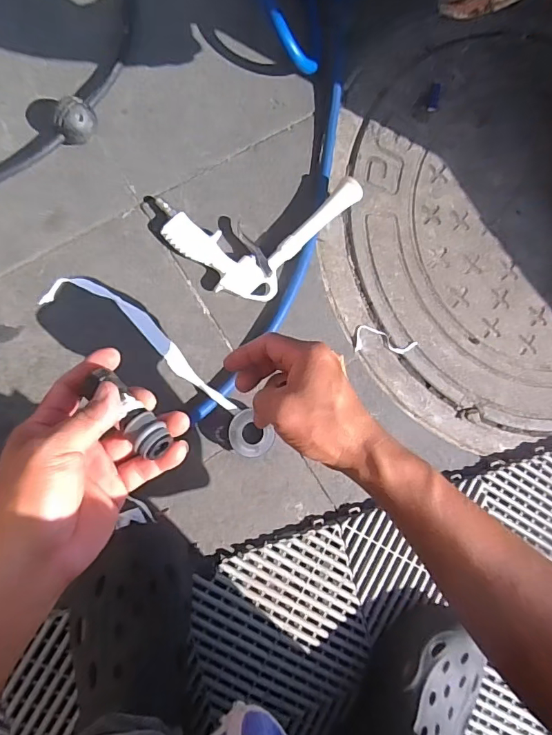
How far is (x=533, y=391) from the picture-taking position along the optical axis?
0.64 m

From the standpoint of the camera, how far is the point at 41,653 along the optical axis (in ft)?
1.57

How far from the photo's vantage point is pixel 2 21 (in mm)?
538

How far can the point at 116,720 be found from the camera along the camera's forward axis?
14.34 inches

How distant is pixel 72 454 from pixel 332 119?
537 millimetres

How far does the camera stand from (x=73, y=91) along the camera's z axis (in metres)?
0.55

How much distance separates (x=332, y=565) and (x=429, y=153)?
0.58 meters

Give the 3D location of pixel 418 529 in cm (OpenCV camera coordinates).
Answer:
(10.1, 11.5, 31.7)

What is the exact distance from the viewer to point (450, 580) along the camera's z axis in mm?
311

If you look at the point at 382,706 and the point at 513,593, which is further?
the point at 382,706

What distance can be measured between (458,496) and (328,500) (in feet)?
0.87

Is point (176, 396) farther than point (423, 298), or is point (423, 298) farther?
point (423, 298)

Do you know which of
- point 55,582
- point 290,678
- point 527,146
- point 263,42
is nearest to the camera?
point 55,582

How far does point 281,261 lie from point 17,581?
421 mm

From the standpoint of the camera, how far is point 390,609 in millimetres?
554

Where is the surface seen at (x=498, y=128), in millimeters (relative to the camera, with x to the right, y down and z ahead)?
(332, -356, 667)

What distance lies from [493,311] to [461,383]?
118mm

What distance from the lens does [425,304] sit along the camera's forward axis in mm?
621

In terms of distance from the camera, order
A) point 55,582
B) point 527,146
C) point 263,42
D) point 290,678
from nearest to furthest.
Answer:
1. point 55,582
2. point 290,678
3. point 263,42
4. point 527,146

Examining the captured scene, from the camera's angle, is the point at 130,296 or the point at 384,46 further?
the point at 384,46

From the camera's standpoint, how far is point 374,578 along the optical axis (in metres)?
0.55

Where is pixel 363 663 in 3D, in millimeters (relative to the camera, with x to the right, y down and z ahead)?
(106, 358, 541)

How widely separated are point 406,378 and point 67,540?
456mm
